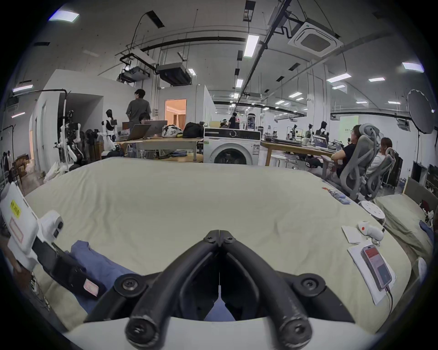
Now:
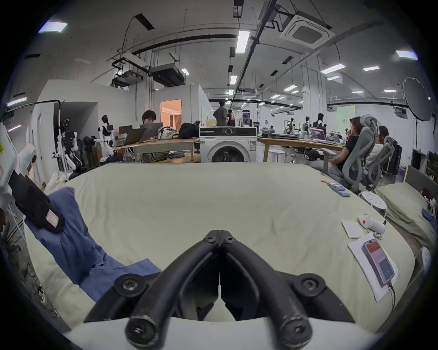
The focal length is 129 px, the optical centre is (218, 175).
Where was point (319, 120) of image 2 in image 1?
[322, 128]
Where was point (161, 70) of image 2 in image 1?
[168, 69]
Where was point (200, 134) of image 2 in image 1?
[205, 134]
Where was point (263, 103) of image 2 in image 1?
[267, 108]
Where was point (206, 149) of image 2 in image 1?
[210, 149]
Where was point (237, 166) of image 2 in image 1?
[241, 168]
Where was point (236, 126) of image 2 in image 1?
[240, 129]
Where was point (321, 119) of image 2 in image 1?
[324, 127]
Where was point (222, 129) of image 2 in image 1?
[226, 131]
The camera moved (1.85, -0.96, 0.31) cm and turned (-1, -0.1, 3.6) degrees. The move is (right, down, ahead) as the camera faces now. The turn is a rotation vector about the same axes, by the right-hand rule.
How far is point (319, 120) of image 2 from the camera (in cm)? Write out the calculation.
Match in image 1: (322, 128)
Lens distortion: too large to triangulate
Estimated depth ≈ 299.1 cm
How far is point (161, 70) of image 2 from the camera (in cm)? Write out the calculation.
Match in image 1: (168, 69)
Lens distortion: too large to triangulate
Estimated depth ≈ 358.9 cm
